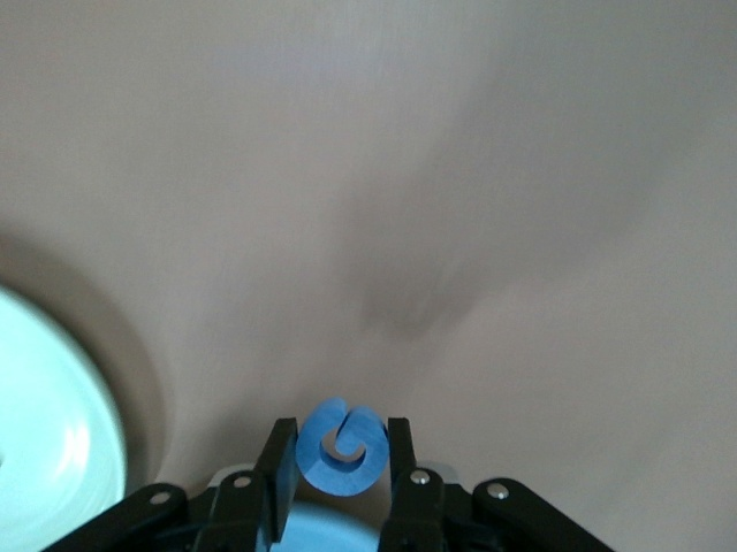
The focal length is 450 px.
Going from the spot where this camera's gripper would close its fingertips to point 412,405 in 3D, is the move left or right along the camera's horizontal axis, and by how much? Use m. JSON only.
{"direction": "right", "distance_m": 0.033}

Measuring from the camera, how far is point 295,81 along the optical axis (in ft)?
0.647

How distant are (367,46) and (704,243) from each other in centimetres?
19.0

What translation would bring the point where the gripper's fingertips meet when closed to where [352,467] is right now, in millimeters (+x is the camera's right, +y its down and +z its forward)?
(4, 7, -7)

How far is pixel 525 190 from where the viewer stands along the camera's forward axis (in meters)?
0.212

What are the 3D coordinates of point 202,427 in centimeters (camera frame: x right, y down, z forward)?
(-9.1, 8.0, 23.8)

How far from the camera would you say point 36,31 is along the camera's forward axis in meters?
0.190

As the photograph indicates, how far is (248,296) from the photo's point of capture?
0.221 meters

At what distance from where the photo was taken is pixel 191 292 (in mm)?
220

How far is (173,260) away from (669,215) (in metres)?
0.244

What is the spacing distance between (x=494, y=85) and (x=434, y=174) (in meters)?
0.047

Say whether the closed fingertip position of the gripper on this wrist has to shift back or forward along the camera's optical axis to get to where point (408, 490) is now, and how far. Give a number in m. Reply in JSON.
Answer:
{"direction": "back", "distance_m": 0.053}

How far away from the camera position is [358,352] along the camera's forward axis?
230 mm

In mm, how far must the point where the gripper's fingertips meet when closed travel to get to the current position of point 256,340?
84

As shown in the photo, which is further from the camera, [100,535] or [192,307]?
[192,307]

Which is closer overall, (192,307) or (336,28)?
(336,28)

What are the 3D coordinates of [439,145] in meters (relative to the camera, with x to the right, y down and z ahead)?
(0.031, -0.061, 0.205)

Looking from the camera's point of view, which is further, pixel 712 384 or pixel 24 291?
pixel 712 384

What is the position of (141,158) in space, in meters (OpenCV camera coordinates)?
(-0.106, -0.055, 0.203)

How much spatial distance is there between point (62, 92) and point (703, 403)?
0.358 metres

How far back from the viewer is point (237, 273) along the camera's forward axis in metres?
0.218

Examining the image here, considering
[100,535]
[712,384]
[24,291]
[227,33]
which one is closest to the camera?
[100,535]

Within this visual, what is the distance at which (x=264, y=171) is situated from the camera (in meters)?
0.207

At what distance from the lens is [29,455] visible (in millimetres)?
236

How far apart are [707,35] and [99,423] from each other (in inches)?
13.54

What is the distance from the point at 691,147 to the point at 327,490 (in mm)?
221

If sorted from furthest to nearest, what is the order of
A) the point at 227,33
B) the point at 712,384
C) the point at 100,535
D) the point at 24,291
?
the point at 712,384, the point at 24,291, the point at 227,33, the point at 100,535
